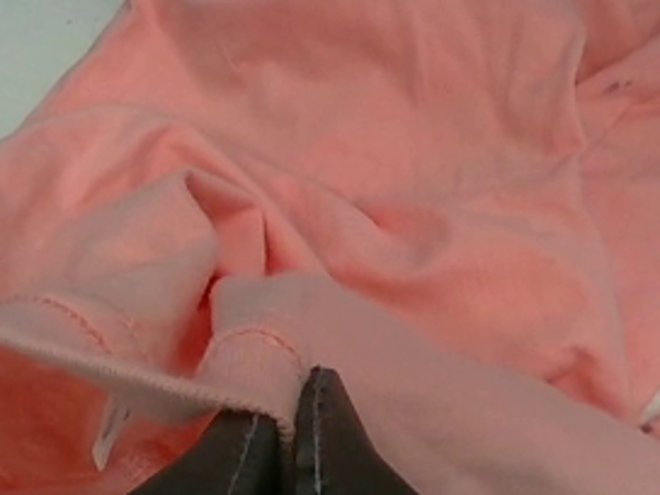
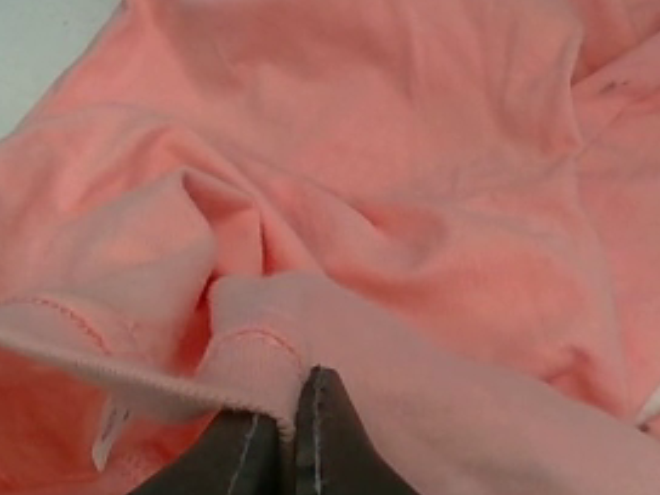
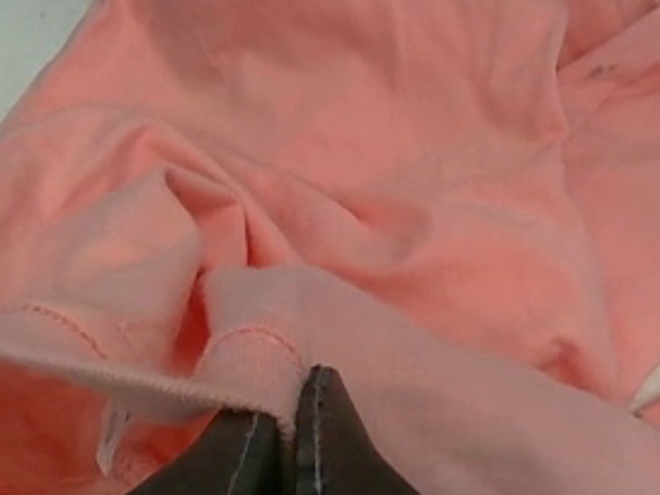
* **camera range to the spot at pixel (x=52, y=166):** 10.0in
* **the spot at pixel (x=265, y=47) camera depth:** 13.0in
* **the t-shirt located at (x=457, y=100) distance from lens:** 12.3in
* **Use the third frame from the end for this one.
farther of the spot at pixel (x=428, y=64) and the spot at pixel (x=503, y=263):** the spot at pixel (x=428, y=64)
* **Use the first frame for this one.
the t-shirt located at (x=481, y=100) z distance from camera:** 12.5in
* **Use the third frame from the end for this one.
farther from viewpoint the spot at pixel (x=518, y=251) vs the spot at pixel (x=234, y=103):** the spot at pixel (x=234, y=103)
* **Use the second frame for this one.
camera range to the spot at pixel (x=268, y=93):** 13.3in
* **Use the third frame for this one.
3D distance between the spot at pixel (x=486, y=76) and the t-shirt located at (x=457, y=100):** 0.5in
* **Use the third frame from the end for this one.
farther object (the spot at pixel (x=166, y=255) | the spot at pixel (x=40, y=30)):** the spot at pixel (x=40, y=30)
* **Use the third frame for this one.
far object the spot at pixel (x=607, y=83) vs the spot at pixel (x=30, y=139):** the spot at pixel (x=607, y=83)
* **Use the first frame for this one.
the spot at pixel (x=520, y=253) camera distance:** 10.8in
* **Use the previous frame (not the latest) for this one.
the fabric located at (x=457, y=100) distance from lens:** 12.5in
